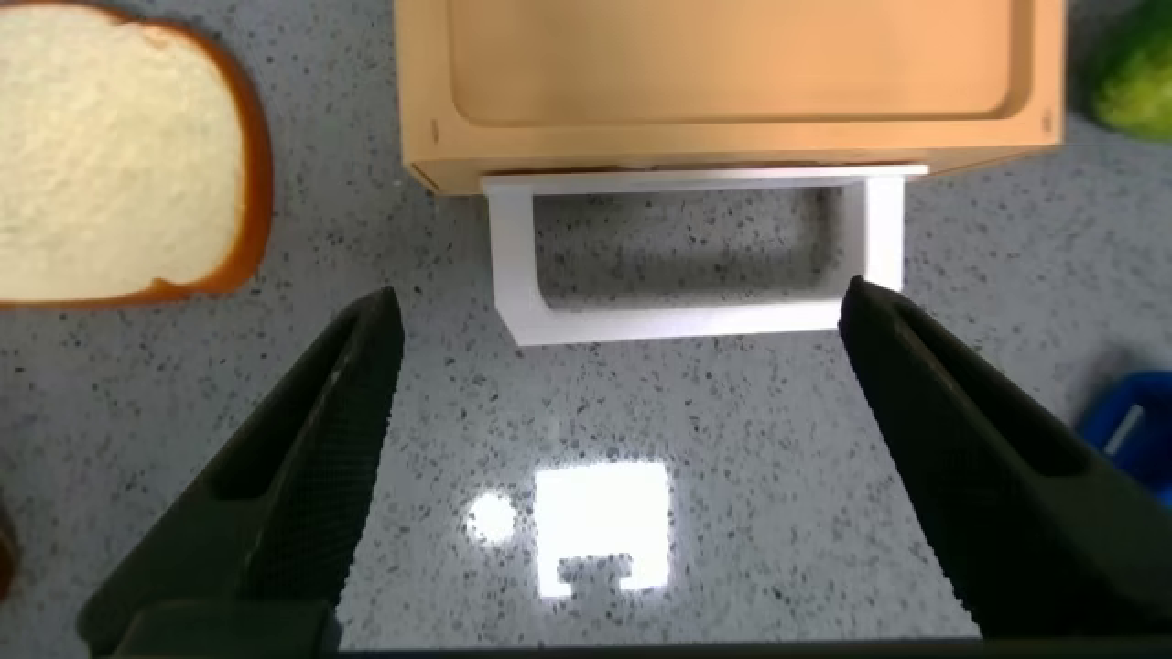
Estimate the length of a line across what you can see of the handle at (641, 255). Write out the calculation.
True size ~ 14.4 cm
Edge pixels: (494, 261), (902, 247)
Apparent size = sqrt((902 - 494)**2 + (261 - 247)**2) = 408 px
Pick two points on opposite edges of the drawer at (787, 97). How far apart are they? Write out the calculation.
True size ~ 19.4 cm
Edge pixels: (400, 97), (1061, 97)
Apparent size = 1061 - 400 = 661 px
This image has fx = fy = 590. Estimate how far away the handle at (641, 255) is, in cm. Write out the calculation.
Depth = focal length * true size / apparent size = 590 * 14.4 / 408 = 20.8 cm
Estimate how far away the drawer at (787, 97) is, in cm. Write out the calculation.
Depth = focal length * true size / apparent size = 590 * 19.4 / 661 = 17.3 cm
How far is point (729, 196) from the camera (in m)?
0.245
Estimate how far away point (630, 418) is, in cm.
25.0
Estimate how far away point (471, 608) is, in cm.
25.0
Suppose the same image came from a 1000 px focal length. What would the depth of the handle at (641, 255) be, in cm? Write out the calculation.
Depth = focal length * true size / apparent size = 1000 * 14.4 / 408 = 35.3 cm
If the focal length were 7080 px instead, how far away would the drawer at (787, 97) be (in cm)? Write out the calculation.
Depth = focal length * true size / apparent size = 7080 * 19.4 / 661 = 207.8 cm
